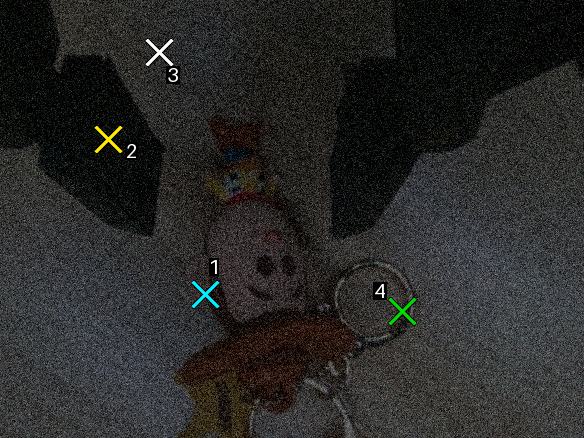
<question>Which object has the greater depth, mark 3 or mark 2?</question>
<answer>mark 3</answer>
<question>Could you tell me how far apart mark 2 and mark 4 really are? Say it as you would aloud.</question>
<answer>nine centimetres</answer>
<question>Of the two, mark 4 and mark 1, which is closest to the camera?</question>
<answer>mark 1</answer>
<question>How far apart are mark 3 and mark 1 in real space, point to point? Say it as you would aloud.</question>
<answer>nine centimetres</answer>
